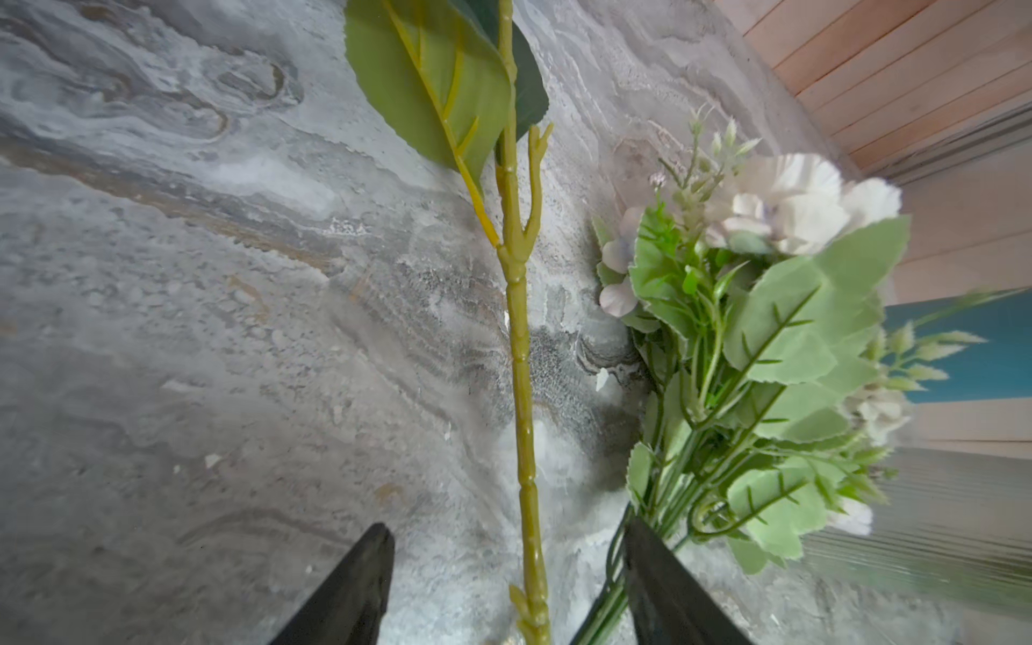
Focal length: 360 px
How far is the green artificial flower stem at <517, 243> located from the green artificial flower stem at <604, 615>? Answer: around 13 cm
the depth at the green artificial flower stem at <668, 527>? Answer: around 15 cm
